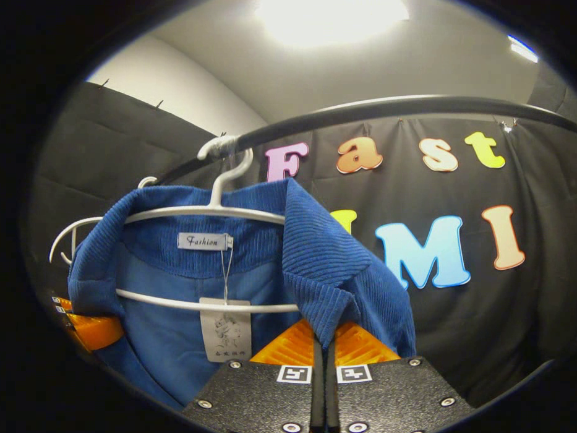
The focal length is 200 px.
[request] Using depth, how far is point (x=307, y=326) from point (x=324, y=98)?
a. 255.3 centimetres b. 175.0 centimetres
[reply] a
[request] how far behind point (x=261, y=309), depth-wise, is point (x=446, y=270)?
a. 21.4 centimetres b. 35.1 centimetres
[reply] b
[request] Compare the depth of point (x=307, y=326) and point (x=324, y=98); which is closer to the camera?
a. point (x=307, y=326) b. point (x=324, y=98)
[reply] a
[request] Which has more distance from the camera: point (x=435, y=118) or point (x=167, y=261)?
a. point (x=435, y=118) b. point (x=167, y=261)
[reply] a
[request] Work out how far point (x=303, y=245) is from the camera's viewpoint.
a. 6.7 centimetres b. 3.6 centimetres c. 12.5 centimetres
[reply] c
